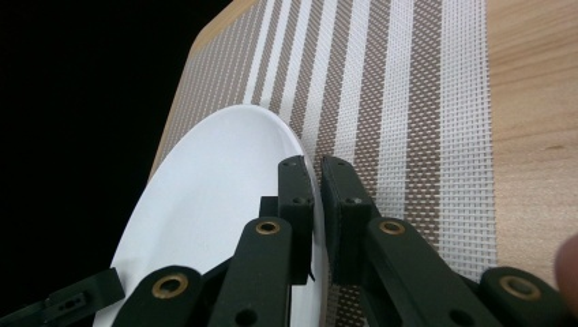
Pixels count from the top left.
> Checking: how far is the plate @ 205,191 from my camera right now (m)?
Roughly 0.204 metres
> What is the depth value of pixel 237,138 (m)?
Roughly 0.183 metres
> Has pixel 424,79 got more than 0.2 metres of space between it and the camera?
Nope
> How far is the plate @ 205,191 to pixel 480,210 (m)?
Roughly 0.164 metres
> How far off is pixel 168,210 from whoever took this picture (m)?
Roughly 0.228 metres
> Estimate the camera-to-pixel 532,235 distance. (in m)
Roughly 0.074 metres
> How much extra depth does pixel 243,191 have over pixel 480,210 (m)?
Roughly 0.088 metres
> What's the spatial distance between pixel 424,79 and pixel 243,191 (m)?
Roughly 0.109 metres
